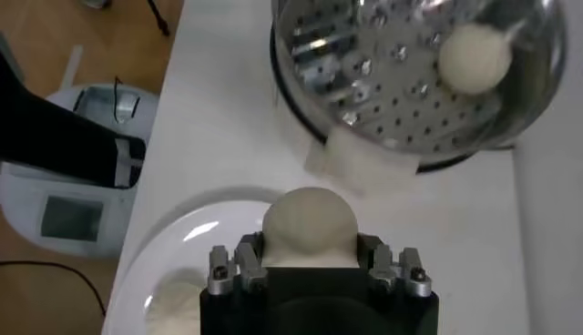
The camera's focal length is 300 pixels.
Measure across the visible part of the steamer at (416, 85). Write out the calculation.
True size ≈ 26.6 cm
Edges: (279, 85), (558, 85)
Size in the image = 558 − 279 = 279 px
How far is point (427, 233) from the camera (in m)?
0.46
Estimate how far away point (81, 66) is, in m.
1.30
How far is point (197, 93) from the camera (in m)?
0.49
